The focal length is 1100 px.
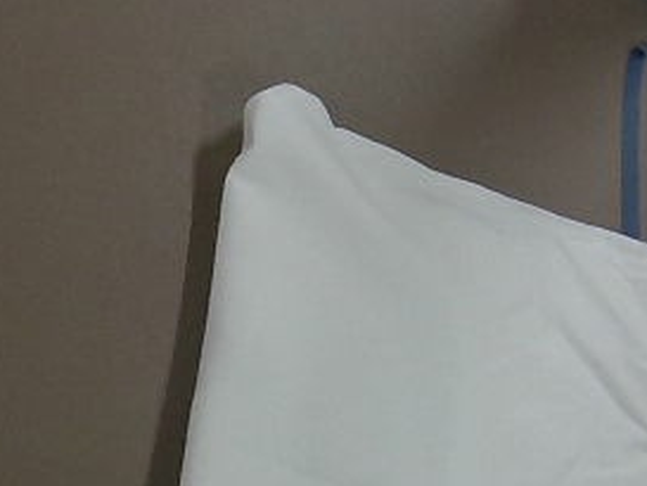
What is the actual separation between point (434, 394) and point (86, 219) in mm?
143

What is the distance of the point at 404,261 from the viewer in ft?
1.394

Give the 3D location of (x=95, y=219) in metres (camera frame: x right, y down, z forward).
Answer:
(-0.075, -0.008, 0.363)

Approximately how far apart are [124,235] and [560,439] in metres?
0.188

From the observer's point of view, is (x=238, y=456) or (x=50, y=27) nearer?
(x=238, y=456)

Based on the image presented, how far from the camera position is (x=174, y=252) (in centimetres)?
37.4

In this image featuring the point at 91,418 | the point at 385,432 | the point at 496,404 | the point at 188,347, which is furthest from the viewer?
the point at 496,404

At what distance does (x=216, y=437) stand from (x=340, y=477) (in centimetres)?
4.8

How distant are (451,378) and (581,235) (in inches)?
4.02

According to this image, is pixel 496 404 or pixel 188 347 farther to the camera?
pixel 496 404

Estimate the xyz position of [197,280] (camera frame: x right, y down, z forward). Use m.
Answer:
(-0.043, 0.013, 0.375)

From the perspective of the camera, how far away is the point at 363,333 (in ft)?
1.320

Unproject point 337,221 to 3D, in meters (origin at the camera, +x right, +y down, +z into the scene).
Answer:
(0.005, -0.008, 0.415)

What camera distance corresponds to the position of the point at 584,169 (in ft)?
1.631

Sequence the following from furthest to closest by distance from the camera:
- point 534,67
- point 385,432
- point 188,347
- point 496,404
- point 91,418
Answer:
point 534,67, point 496,404, point 385,432, point 188,347, point 91,418

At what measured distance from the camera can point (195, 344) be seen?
1.200ft

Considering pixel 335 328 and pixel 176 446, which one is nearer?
pixel 176 446

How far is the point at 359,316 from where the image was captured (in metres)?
0.404

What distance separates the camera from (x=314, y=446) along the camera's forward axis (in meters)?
0.374

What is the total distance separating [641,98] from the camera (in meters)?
0.534

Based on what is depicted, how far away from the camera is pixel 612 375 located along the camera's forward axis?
1.512 ft

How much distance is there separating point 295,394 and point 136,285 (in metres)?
0.066

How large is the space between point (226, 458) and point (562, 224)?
19.4 cm
